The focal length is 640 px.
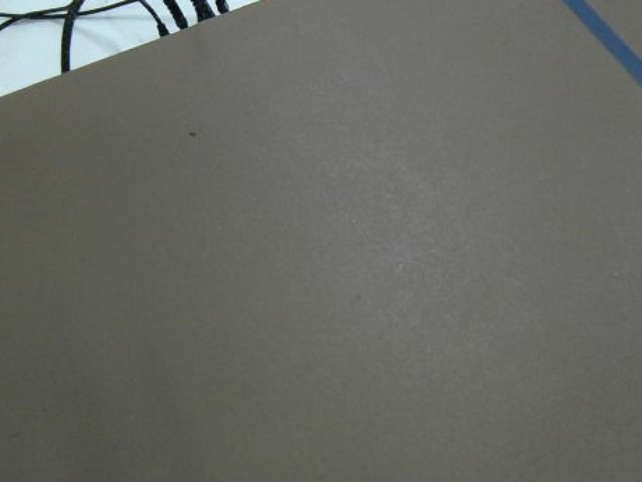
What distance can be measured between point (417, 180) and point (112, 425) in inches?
6.58

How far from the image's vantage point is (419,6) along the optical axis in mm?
361

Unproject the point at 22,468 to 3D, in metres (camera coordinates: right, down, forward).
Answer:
(-0.114, 0.088, 0.253)

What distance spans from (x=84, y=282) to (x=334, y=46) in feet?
0.580

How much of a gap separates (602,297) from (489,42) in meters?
0.155

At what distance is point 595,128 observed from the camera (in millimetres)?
299

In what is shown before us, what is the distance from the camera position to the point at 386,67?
0.340 meters

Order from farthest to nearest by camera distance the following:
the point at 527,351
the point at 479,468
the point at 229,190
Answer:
the point at 229,190 → the point at 527,351 → the point at 479,468

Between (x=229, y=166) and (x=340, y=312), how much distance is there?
99mm

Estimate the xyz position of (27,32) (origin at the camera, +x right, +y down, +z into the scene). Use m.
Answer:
(-0.246, -0.174, 0.571)

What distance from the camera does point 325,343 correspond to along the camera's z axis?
261 millimetres

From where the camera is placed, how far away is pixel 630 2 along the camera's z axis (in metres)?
0.339

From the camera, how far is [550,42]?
332 mm

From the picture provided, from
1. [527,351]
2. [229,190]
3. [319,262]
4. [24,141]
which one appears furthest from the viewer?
[24,141]

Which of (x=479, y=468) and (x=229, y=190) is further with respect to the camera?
(x=229, y=190)

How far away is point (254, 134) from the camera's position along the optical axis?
329mm

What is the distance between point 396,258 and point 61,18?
43.5cm

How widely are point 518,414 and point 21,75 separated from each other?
1.585ft

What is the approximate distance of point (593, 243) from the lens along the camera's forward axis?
10.51 inches

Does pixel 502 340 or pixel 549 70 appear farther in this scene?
pixel 549 70

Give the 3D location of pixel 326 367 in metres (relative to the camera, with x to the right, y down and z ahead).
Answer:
(0.002, 0.050, 0.256)

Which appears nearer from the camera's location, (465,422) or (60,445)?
(465,422)

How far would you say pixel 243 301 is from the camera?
277 millimetres
